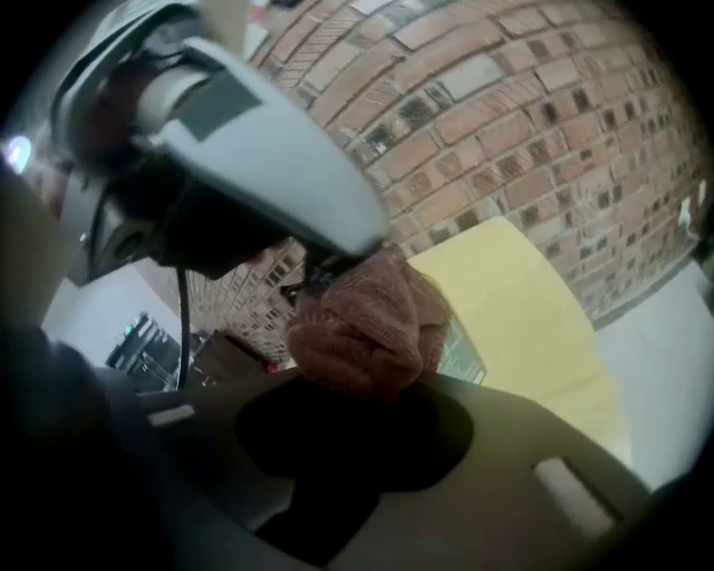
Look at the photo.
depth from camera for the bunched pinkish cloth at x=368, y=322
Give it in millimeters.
68
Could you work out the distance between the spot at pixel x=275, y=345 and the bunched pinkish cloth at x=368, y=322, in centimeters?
141.1
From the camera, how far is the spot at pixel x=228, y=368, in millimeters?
1218
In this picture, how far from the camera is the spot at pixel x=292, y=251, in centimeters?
51.6
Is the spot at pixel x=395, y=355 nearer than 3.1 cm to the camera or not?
No.
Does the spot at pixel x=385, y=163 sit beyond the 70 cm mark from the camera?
No.
